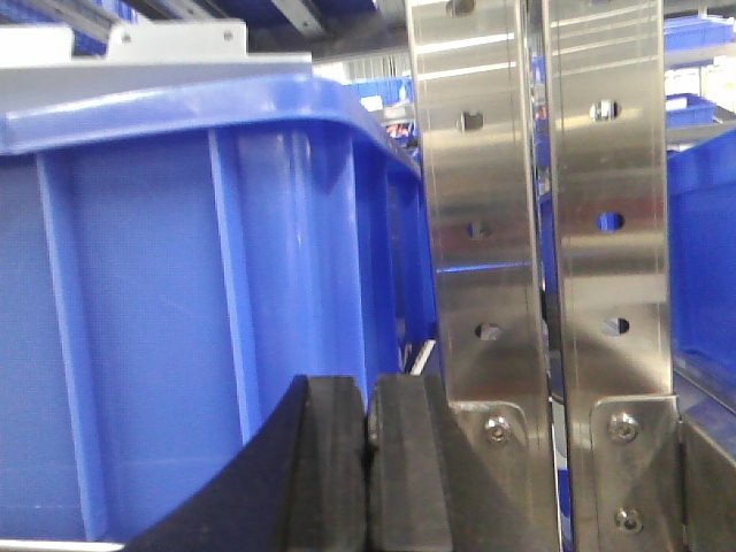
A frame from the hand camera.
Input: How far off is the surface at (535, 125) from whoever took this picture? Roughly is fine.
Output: ~25 centimeters
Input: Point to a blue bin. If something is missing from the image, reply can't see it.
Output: (174, 323)
